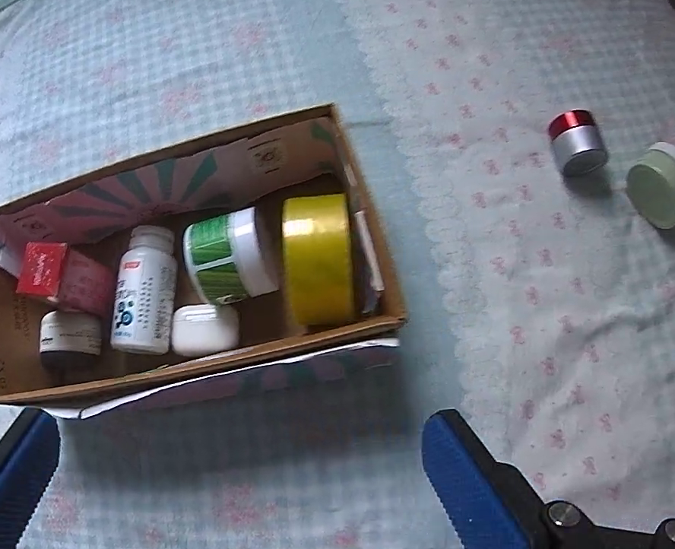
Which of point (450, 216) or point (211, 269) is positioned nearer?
point (211, 269)

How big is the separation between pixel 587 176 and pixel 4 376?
1.797 feet

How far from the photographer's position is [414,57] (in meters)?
0.444

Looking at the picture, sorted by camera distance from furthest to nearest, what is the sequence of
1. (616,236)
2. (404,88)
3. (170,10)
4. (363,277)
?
(170,10) > (404,88) > (616,236) > (363,277)

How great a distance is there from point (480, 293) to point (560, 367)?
0.095 metres

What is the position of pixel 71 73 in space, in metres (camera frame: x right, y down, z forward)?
(-0.324, -0.263, 0.482)

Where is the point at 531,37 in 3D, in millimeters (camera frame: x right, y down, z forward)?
(231, -259, 444)

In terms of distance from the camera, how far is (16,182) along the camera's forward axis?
44.3 cm

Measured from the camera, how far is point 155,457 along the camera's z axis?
354mm

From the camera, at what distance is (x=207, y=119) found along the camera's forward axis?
441 millimetres

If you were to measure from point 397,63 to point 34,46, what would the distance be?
501 mm

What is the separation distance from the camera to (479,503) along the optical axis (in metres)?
0.090

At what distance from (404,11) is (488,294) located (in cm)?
32.0

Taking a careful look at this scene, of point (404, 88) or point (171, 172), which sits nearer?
point (171, 172)

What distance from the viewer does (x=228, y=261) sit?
1.091ft

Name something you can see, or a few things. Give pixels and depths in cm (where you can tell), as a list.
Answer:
- yellow tape roll (317, 261): 30.3 cm
- pale green jar (659, 183)
- white pill bottle (144, 299): 34.9 cm
- red-capped silver jar (575, 144): 36.5 cm
- red carton (41, 269): 29.7 cm
- green-labelled tub (227, 254): 33.2 cm

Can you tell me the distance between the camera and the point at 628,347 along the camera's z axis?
354mm

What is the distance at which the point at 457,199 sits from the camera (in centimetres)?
40.5
